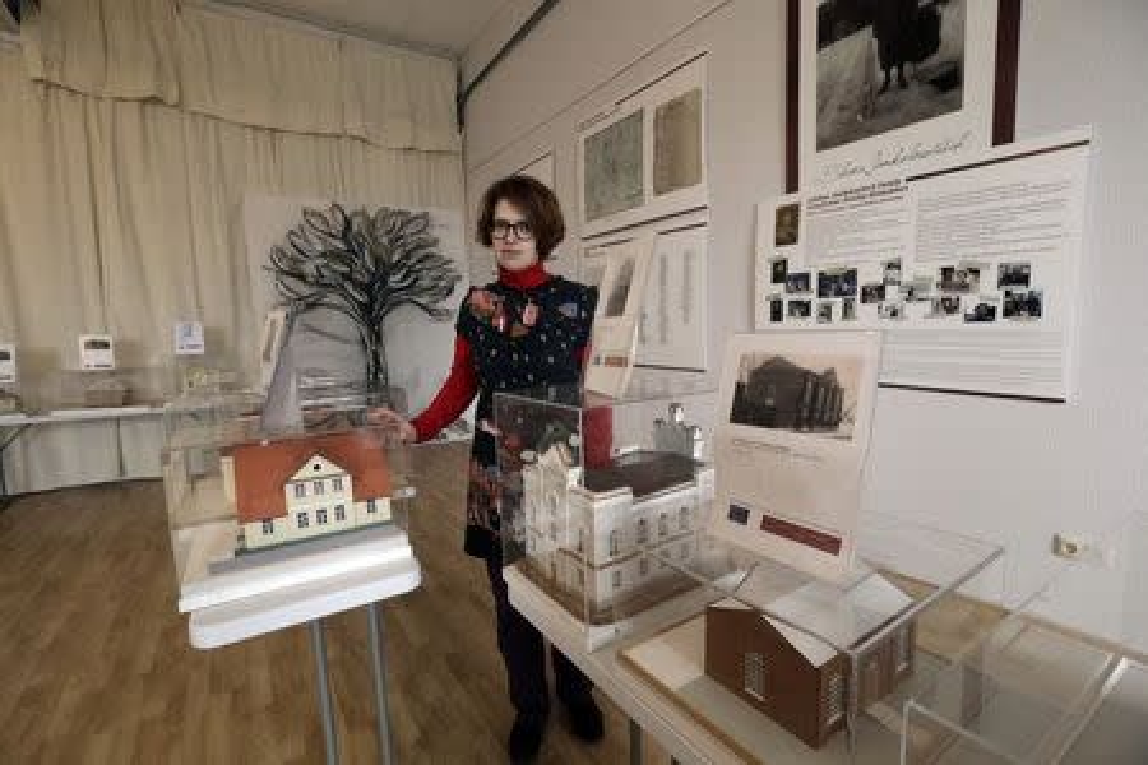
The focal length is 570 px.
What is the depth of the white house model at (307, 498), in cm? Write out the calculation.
Endpoints: (228, 501), (391, 467)
Real span ≈ 28.3 cm
Apparent span = √((391 - 228)² + (501 - 467)²) = 167 px
Depth = focal length × real span / apparent span = 570 × 28.3 / 167 = 96.6 cm
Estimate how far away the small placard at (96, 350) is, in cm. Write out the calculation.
Endpoints: (78, 352), (114, 352)
Real span ≈ 23.3 cm
Apparent span = 114 - 78 = 36 px
Depth = focal length × real span / apparent span = 570 × 23.3 / 36 = 368.9 cm
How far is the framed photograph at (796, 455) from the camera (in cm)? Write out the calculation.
Endpoints: (804, 329), (780, 564)
Real span ≈ 27.8 cm
Apparent span = √((804 - 780)² + (564 - 329)²) = 236 px
Depth = focal length × real span / apparent span = 570 × 27.8 / 236 = 67.1 cm
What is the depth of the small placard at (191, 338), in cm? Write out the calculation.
Endpoints: (189, 321), (189, 356)
Real span ≈ 24.7 cm
Apparent span = 356 - 321 = 35 px
Depth = focal length × real span / apparent span = 570 × 24.7 / 35 = 402.3 cm
